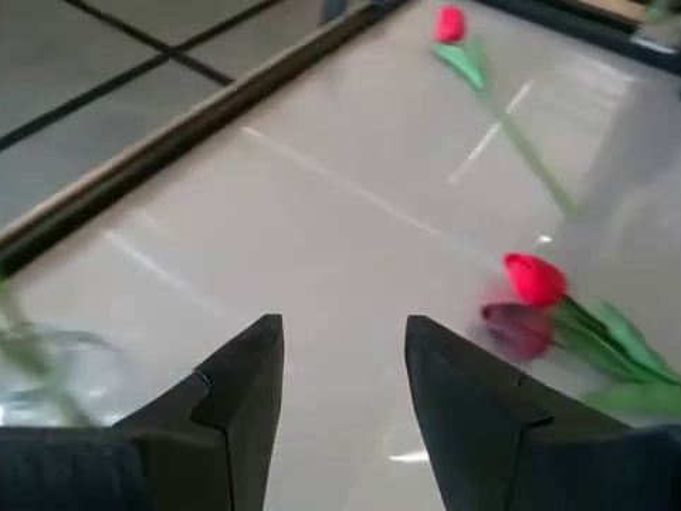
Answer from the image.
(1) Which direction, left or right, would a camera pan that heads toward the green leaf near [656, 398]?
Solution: Right.
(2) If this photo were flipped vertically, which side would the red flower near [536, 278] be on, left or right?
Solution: Right.
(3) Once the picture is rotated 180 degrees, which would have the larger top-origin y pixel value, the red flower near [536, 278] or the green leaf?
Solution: The red flower.
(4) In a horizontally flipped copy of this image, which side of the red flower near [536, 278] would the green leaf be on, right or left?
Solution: Left.
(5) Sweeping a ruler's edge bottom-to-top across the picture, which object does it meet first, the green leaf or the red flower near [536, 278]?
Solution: The green leaf.
